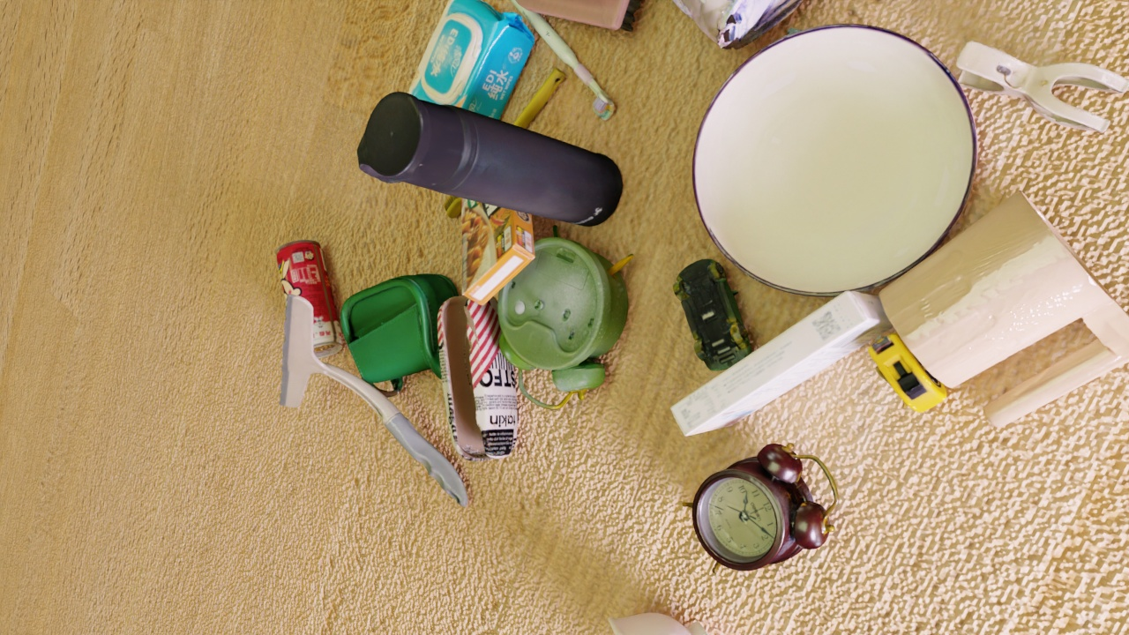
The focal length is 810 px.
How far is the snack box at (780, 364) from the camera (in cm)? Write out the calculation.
Edges: (677, 424), (879, 301)
Real span across the view ≈ 17.2 cm
Span in the image = sqrt((879 - 677)^2 + (424 - 301)^2) = 237 px
Distance = focal length * real span / span in the image = 810 * 17.2 / 237 = 58.8 cm
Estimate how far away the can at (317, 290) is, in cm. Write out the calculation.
Edges: (295, 241), (326, 357)
Real span across the view ≈ 14.1 cm
Span in the image = sqrt((326 - 295)^2 + (357 - 241)^2) = 120 px
Distance = focal length * real span / span in the image = 810 * 14.1 / 120 = 95.2 cm
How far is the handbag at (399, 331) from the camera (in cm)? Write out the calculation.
Edges: (351, 296), (456, 295)
Real span across the view ≈ 11.1 cm
Span in the image = sqrt((456 - 351)^2 + (296 - 295)^2) = 105 px
Distance = focal length * real span / span in the image = 810 * 11.1 / 105 = 85.6 cm
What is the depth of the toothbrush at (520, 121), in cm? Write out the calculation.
Edges: (560, 70), (447, 215)
Real span across the view ≈ 18.3 cm
Span in the image = sqrt((560 - 447)^2 + (215 - 70)^2) = 184 px
Distance = focal length * real span / span in the image = 810 * 18.3 / 184 = 80.6 cm
